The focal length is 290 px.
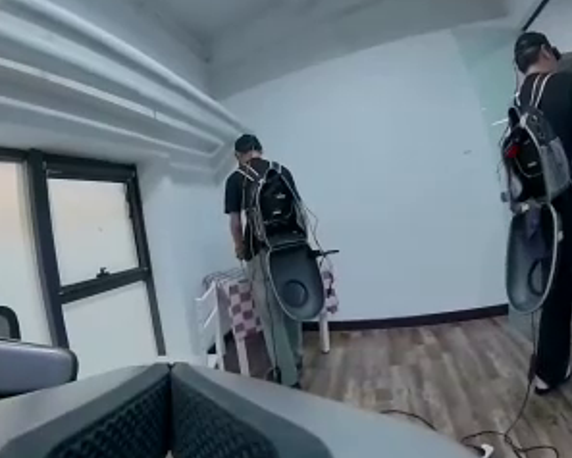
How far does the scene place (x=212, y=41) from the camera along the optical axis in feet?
9.639

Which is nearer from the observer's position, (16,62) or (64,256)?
(16,62)

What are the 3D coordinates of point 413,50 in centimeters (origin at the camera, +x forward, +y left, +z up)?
(248.6, -122.7, 153.9)

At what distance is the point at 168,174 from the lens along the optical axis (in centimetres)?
214.7

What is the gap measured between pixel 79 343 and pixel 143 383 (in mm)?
1876

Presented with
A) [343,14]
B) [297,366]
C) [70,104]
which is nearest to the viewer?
[70,104]

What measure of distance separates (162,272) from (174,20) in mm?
2554

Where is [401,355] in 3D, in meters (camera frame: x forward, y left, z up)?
(2.204, -0.909, -0.923)

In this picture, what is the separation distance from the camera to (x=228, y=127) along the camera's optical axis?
248.0cm

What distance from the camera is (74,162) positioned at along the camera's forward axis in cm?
149.1

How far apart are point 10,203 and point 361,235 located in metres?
2.671

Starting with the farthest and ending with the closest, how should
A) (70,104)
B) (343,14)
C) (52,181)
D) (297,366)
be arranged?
(343,14)
(297,366)
(52,181)
(70,104)

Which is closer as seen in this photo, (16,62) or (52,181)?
(16,62)

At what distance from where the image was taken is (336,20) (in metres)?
2.618

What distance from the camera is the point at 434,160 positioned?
252.0 centimetres

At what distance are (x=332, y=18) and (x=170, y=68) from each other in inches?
65.06

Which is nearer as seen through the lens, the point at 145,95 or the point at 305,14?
the point at 145,95

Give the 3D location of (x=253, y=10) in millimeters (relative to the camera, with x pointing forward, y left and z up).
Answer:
(2738, 187, 2320)

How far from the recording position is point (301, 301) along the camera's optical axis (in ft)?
5.474

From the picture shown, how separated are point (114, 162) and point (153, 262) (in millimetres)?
855

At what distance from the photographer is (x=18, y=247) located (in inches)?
43.36

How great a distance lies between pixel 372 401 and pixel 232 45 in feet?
11.171

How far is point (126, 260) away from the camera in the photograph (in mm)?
1921
